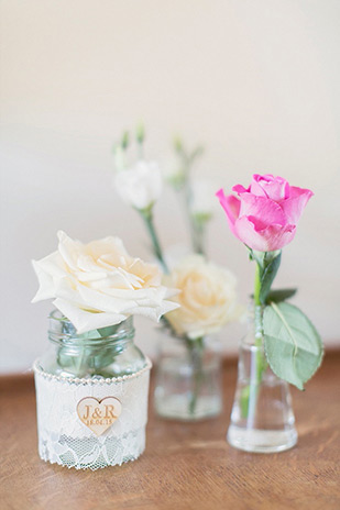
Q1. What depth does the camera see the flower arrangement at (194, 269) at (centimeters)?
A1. 69.8 cm.

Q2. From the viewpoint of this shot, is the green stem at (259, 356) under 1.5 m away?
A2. Yes.

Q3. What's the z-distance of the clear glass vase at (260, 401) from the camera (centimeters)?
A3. 66.7 cm.

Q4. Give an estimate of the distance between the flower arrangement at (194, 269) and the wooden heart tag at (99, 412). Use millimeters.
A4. 134 mm.

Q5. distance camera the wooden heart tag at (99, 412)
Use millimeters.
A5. 617 mm.

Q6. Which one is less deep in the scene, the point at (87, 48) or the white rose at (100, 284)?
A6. The white rose at (100, 284).

